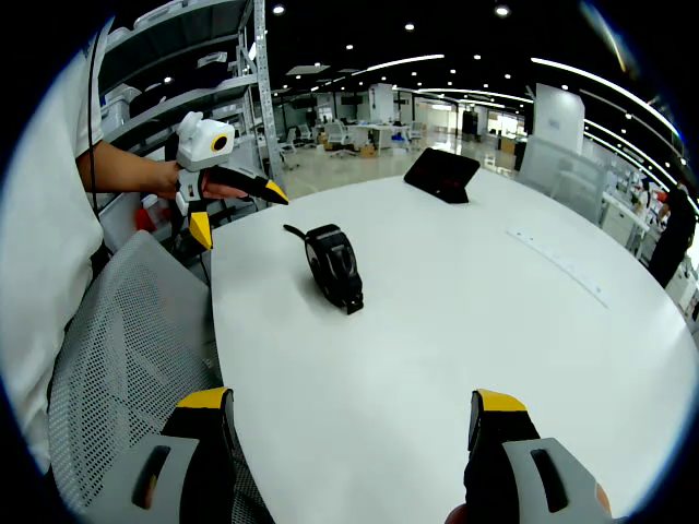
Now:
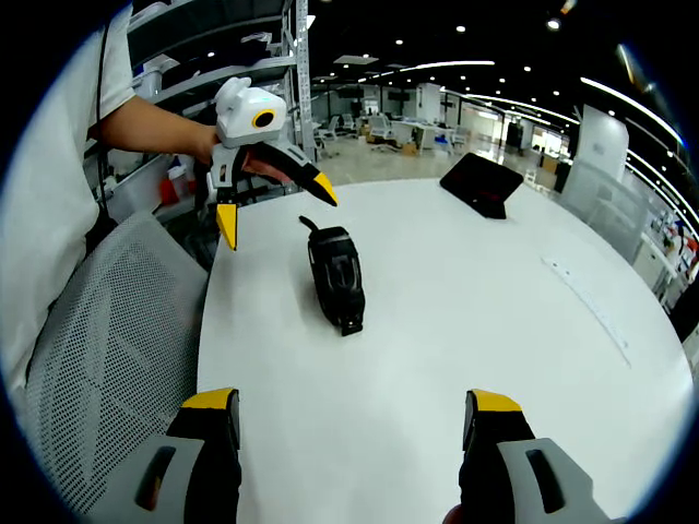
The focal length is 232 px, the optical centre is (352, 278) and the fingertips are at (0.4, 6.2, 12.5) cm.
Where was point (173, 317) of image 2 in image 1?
[184, 331]
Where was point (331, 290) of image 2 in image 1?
[334, 276]
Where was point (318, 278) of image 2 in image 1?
[320, 268]
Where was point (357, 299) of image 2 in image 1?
[355, 282]
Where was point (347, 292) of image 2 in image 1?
[346, 276]
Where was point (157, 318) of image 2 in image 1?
[170, 334]
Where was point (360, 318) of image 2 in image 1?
[360, 297]
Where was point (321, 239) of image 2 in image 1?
[319, 235]
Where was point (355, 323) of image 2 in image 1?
[357, 302]
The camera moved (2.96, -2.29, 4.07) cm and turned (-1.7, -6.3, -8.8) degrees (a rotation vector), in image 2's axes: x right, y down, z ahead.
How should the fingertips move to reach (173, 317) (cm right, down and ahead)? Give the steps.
Match in image 1: (184, 331)
Lens distortion: too large to triangulate
Depth ≈ 23.3 cm
Right of the camera ≈ -23.5 cm
Down from the camera ≈ 5.1 cm
Offset = (right, down, depth) − fingertips = (-23.5, 5.1, 23.3) − (0.4, 6.2, 12.5) = (-23.9, -1.1, 10.8) cm
Would the fingertips close on that exact spot? no
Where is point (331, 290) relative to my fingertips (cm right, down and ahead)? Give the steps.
Match in image 1: (334, 276)
Lens distortion: small
Without the rotation = (334, 276) rotated by (1.7, 6.3, 8.8) degrees = (360, 268)
Parallax in x = 360 − 331 = 29 px
Pixels from centre = 360 − 352 = 8 px
Depth = (focal length × move right − pixels from centre × move ahead) ÷ parallax = (232 × 2.96 − 8 × 4.07) ÷ 29 = (686.72 − 32.56) ÷ 29 = 654.16 ÷ 29 = 22.6 cm
Right of the camera = (x − centre x) × depth ÷ focal length = (331 − 352) × 22.6 ÷ 232 = -2.0 cm
Down from the camera = (y − centre y) × depth ÷ focal length = (290 − 278) × 22.6 ÷ 232 = 1.2 cm
Offset = (right, down, depth) − fingertips = (-2.0, 1.2, 22.6) − (0.4, 6.2, 12.5) = (-2.4, -5.0, 10.1) cm
Would the fingertips close on that exact spot? no
